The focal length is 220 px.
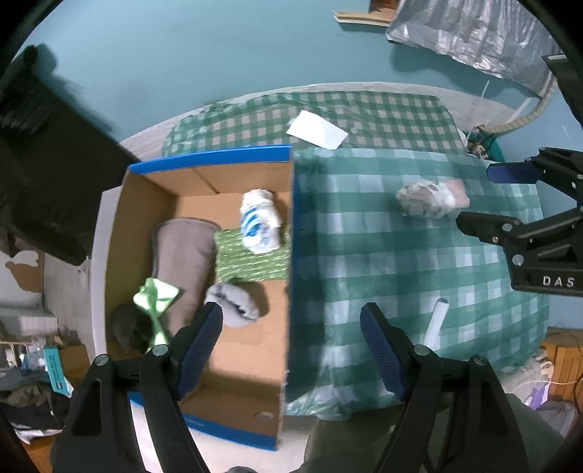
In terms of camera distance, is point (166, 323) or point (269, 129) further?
point (269, 129)

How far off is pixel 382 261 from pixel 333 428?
0.835 feet

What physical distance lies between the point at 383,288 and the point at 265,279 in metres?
0.159

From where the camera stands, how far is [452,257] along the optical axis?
0.271m

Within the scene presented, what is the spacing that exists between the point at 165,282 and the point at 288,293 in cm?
18.3

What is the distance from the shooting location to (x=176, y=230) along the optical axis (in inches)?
11.64

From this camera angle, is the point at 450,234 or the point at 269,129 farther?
the point at 269,129

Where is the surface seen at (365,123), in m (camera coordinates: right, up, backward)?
(0.271, 0.441, -0.690)

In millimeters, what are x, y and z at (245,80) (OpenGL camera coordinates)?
(-165, 599, -640)

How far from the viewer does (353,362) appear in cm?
26.0

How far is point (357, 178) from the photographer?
1.012 ft

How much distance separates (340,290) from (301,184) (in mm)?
157

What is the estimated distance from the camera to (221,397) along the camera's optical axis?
0.806ft

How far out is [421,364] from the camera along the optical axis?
0.063 metres

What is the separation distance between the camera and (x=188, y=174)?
0.263m

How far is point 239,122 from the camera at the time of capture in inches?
29.72

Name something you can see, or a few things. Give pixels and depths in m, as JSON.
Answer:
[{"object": "green striped cloth", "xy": [251, 260], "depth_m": 0.285}, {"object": "white paper sheet", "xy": [316, 130], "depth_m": 0.692}, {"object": "cardboard box", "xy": [233, 368], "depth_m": 0.274}, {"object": "small white tube", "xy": [435, 321], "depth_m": 0.247}, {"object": "lime cloth", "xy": [155, 299], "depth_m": 0.243}, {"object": "green checked cloth", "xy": [364, 237], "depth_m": 0.292}]

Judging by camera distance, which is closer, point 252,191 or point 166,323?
point 166,323
